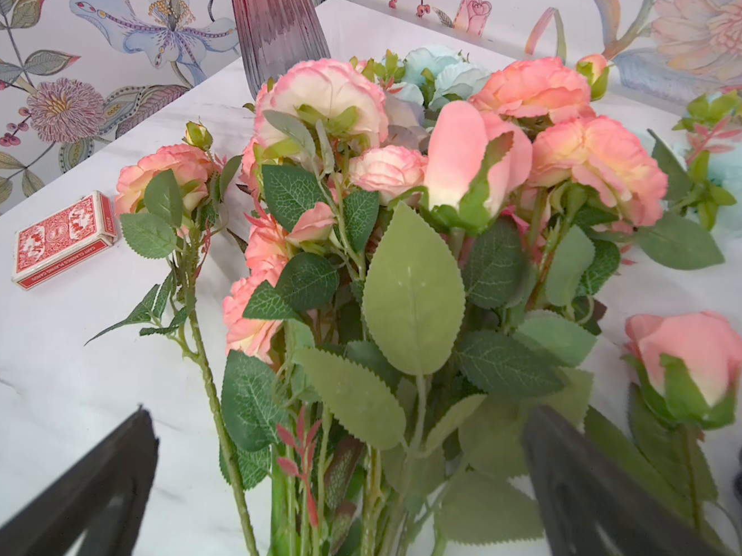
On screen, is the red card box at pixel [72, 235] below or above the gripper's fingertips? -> above
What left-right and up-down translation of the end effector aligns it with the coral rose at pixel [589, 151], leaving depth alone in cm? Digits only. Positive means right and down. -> [13.8, -3.0]
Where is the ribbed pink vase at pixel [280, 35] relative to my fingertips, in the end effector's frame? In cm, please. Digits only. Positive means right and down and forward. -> [-5.9, -7.9, 34.7]
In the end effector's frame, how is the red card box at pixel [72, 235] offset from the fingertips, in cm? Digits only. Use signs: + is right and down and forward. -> [-26.9, 8.8, 26.8]
